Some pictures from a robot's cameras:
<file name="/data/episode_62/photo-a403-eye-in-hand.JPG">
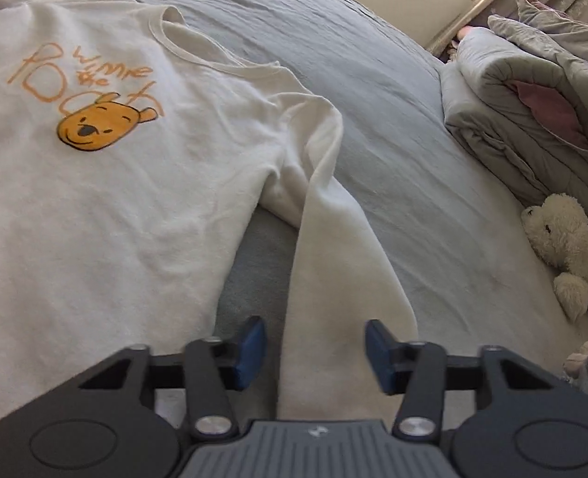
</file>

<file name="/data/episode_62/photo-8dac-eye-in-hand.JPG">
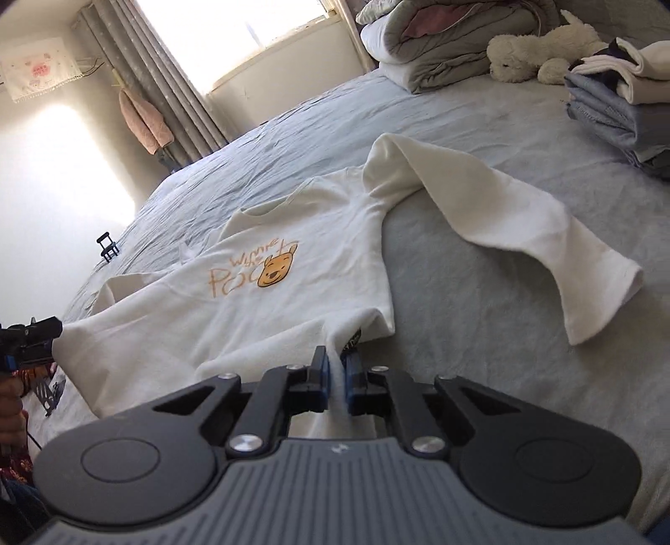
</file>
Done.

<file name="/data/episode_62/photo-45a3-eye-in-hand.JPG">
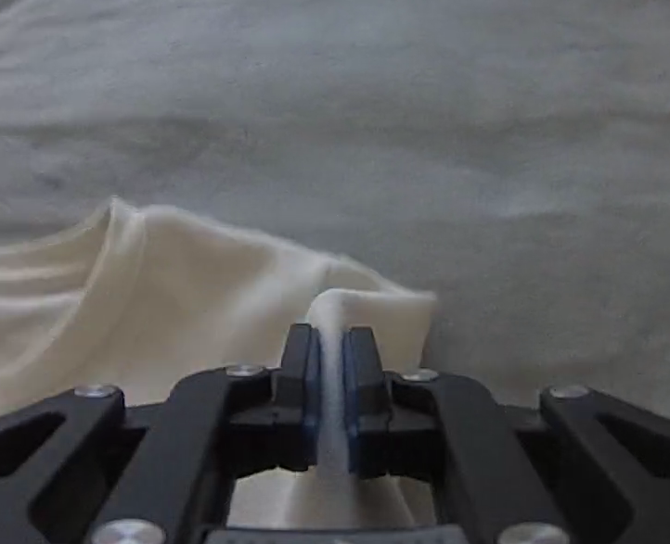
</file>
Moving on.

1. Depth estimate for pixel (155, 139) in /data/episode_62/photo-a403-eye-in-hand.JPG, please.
20.1cm
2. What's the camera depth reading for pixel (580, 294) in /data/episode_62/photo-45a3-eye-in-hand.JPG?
20.6cm
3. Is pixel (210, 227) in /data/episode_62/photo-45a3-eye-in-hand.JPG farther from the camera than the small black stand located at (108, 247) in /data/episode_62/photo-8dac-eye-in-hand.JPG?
No
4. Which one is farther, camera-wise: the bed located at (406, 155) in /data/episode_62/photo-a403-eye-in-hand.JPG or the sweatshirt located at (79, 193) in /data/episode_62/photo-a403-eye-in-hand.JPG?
The bed
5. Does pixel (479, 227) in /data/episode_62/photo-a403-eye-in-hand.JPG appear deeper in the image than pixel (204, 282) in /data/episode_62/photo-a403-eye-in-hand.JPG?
Yes
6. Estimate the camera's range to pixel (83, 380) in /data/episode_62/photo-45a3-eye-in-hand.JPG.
18.7cm
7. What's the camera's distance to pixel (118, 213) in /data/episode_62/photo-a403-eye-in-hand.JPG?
15.9cm
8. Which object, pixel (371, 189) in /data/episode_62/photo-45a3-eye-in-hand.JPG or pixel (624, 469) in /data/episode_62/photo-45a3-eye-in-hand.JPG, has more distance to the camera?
Pixel (371, 189) in /data/episode_62/photo-45a3-eye-in-hand.JPG
